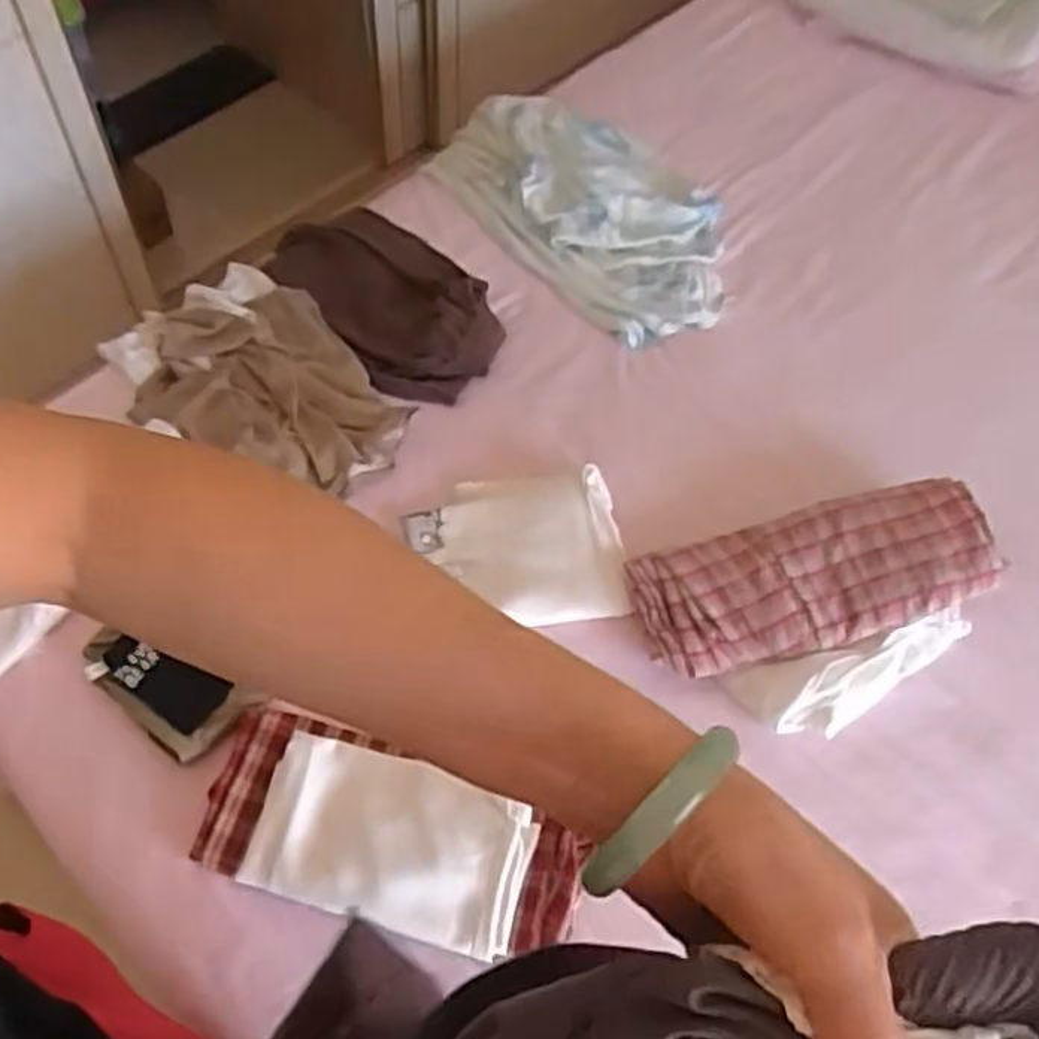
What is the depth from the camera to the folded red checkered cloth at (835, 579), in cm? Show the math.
Edges: (643, 633), (989, 529)
Physical span parallel to the image plane ≈ 37.3 cm
Apparent span = √((989 - 643)² + (633 - 529)²) = 361 px
Focal length ≈ 950 px
Depth = focal length × physical span / apparent span = 950 × 37.3 / 361 = 98.2 cm
